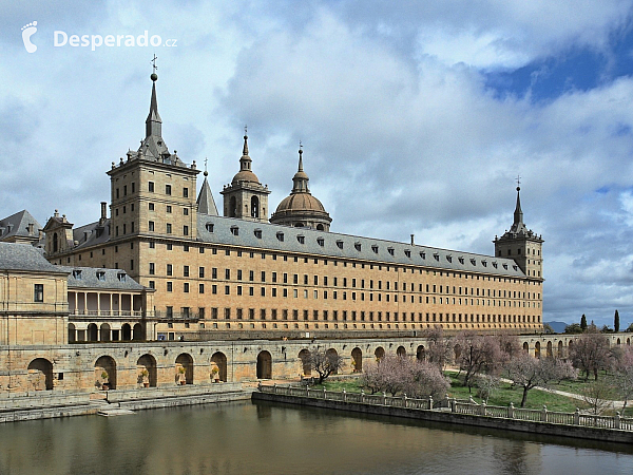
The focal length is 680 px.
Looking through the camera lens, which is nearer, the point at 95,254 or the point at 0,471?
the point at 0,471

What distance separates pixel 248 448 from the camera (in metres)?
38.3

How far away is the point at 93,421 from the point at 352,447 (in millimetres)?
18712

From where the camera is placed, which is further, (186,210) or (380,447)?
(186,210)

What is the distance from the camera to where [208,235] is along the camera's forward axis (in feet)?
253

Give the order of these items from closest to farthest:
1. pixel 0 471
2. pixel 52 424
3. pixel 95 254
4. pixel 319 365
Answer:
pixel 0 471
pixel 52 424
pixel 319 365
pixel 95 254

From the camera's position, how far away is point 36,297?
175ft

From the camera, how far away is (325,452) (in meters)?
37.5

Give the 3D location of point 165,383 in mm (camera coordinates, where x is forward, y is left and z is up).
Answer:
(57875, 12914, -12464)

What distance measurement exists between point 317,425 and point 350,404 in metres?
6.86

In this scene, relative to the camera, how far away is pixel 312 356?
2559 inches

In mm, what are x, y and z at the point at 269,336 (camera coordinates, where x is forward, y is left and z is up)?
(76000, 5259, -11049)

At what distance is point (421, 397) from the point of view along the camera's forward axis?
55.2 m

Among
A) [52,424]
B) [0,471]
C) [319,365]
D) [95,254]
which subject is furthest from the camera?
[95,254]

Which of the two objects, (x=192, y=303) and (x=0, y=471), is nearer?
(x=0, y=471)

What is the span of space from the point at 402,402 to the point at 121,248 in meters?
36.7

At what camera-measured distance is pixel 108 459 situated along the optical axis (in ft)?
116

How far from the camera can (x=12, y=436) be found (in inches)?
1608

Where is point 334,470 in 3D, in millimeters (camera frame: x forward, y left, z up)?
(33469, -911, -11475)

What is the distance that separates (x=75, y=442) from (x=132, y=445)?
3.50 metres

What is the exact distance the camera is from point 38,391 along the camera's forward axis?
51.3 meters

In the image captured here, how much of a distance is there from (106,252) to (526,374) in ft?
150

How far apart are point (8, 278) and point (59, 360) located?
7413 mm
